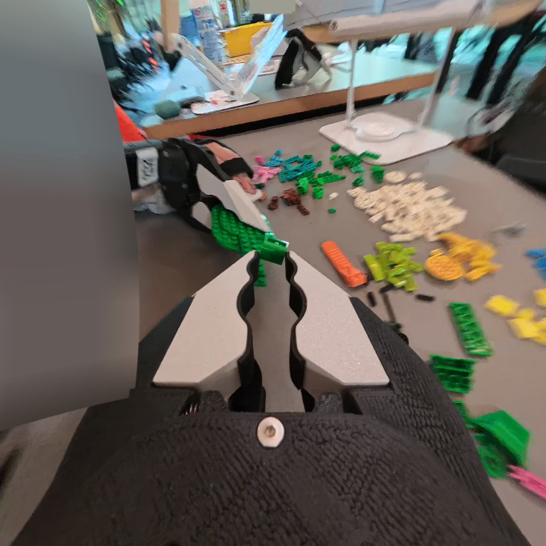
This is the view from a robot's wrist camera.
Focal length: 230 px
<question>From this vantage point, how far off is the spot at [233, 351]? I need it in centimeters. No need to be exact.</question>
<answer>7 cm</answer>
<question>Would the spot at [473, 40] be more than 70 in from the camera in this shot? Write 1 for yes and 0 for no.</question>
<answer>1</answer>
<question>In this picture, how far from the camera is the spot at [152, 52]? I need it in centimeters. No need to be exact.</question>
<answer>439 cm</answer>
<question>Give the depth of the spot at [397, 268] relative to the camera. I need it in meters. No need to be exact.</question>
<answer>0.24 m</answer>
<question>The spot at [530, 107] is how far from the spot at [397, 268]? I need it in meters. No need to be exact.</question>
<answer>0.43 m</answer>
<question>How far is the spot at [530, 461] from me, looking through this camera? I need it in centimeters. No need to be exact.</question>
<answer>14 cm</answer>
